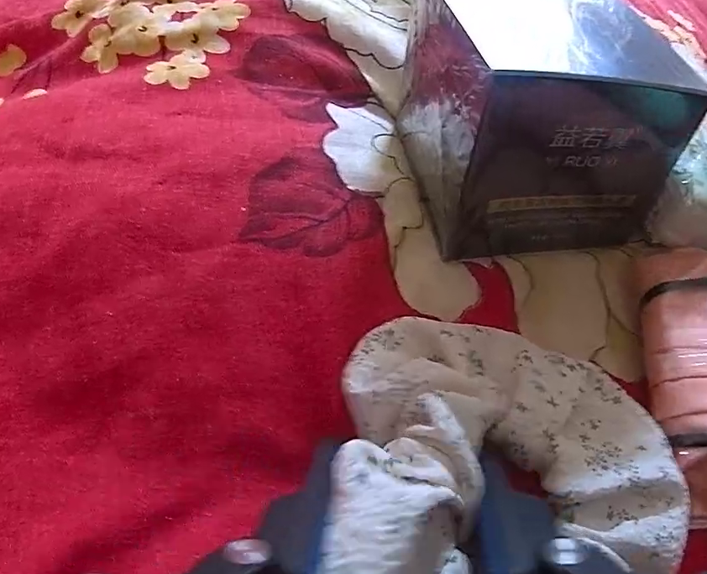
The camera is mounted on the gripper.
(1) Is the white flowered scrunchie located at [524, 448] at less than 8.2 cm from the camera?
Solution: No.
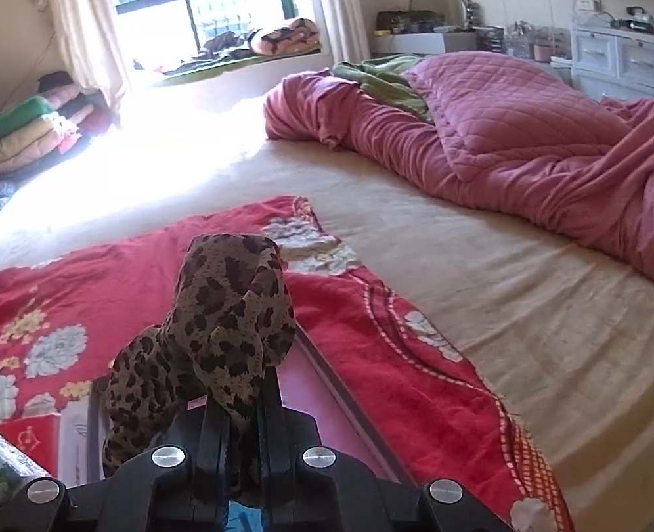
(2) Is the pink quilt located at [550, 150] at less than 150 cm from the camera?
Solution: Yes.
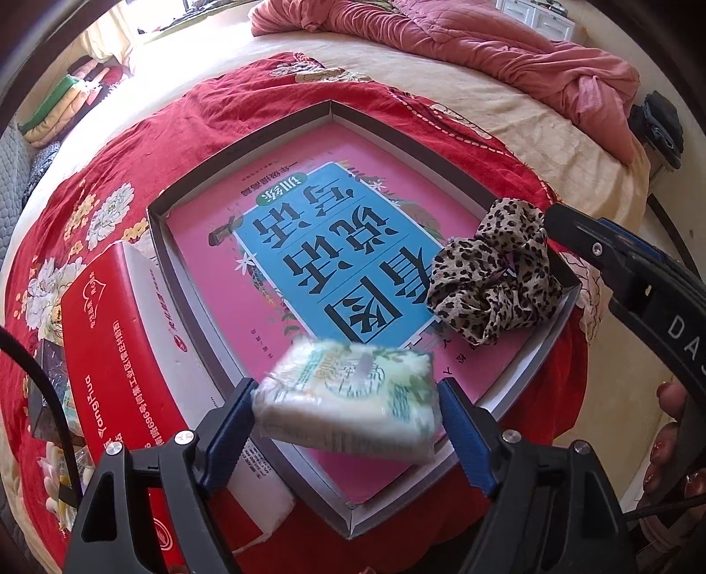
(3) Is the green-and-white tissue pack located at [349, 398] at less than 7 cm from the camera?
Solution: No.
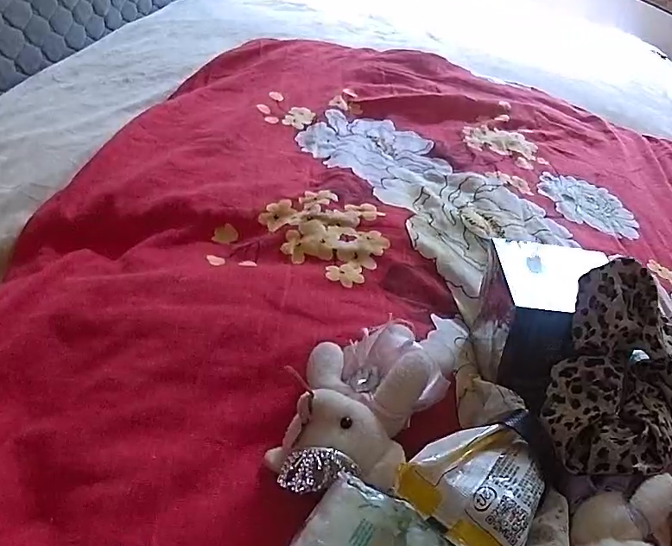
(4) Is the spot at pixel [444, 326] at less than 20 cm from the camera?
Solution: No.
